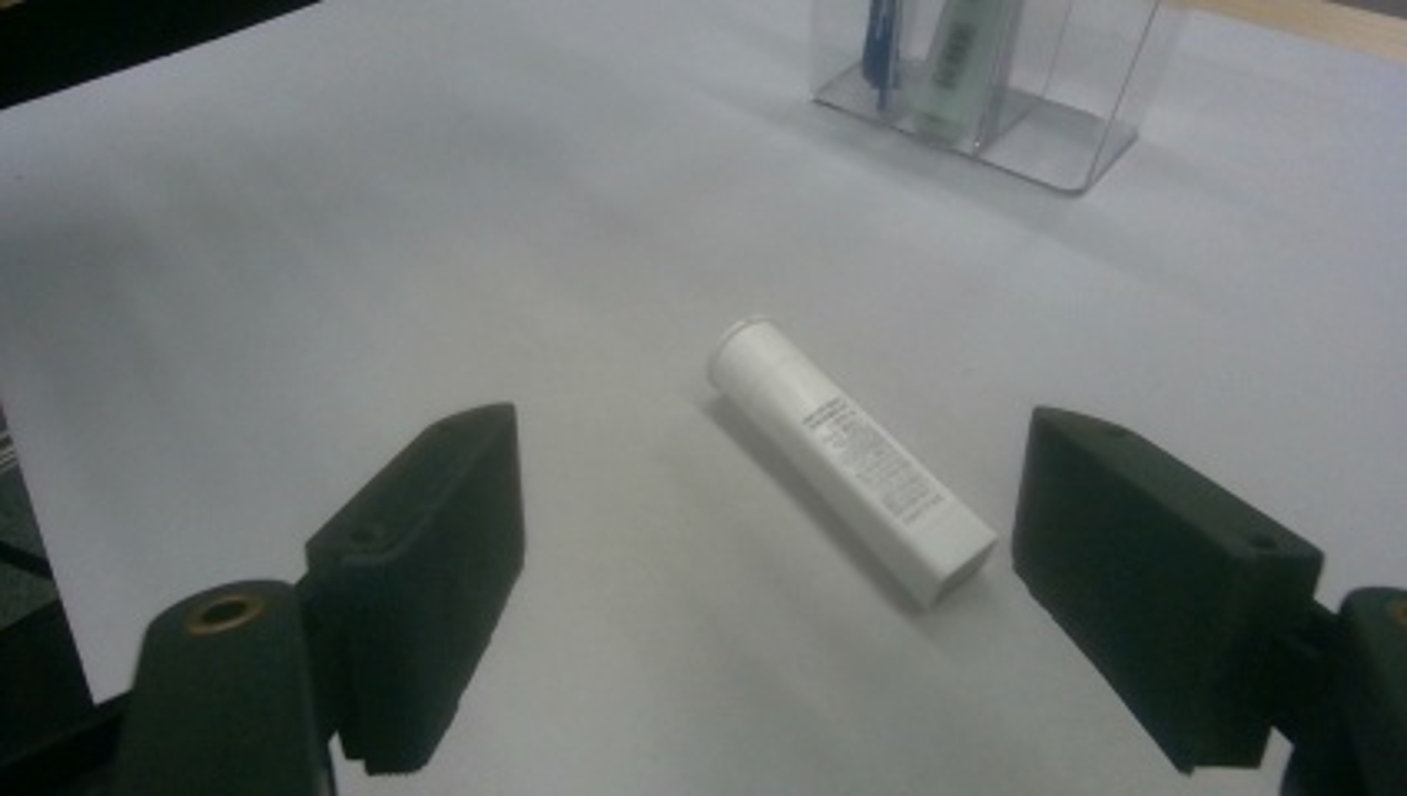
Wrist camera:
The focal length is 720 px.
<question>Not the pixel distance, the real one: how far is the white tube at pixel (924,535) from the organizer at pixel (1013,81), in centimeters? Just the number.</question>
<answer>18</answer>
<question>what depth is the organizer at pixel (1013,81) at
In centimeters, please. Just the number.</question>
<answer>25</answer>
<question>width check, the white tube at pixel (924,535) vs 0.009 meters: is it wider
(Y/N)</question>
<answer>Y</answer>
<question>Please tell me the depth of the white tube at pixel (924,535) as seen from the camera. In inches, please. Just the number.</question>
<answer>6</answer>
